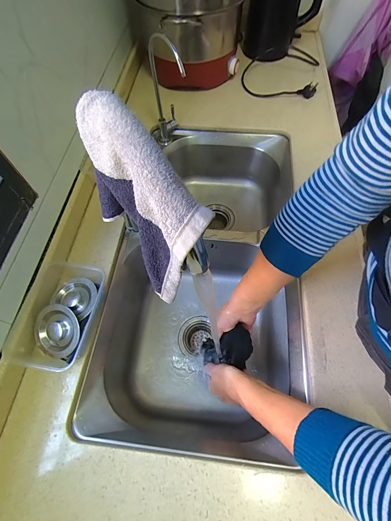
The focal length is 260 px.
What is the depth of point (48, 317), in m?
0.400
